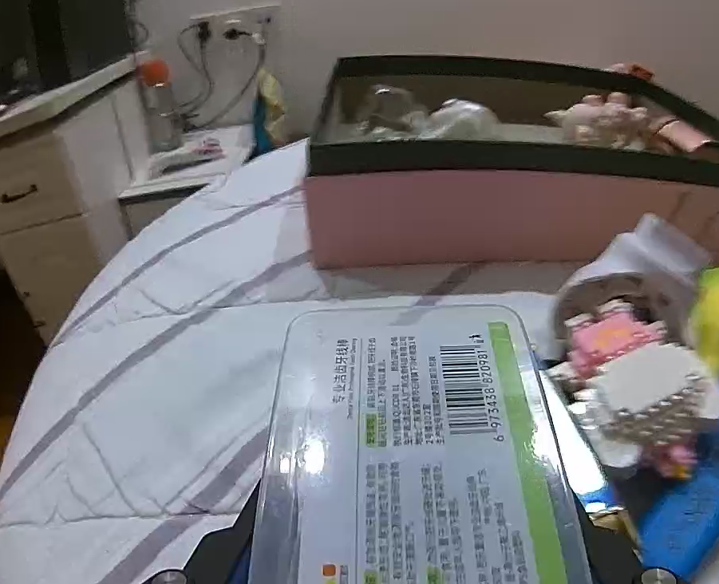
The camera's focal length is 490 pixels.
which is deeper the desk at pixel column 21, row 151 or the striped bedspread at pixel column 141, row 392
Answer in a sentence. -> I'd go with the desk.
I'd like the distance from the camera to the surface at column 699, row 45. Tell me briefly. -> Somewhere near 43.9 inches.
Does the surface at column 270, row 504 or the surface at column 495, row 21 sit farther from the camera? Tell me briefly. -> The surface at column 495, row 21, I'd say.
In the actual world, the desk at pixel column 21, row 151 is how far from the surface at column 17, row 238? Answer in a sentence. -> It's about 8.5 inches.
What's the range from the camera to the surface at column 141, row 47? Answer in a sentence. -> It's roughly 46.2 inches from the lens.
Any idea how far the surface at column 599, row 23 is from the striped bedspread at pixel column 141, row 392? Tell me briefly. -> Just about 57.5 inches.
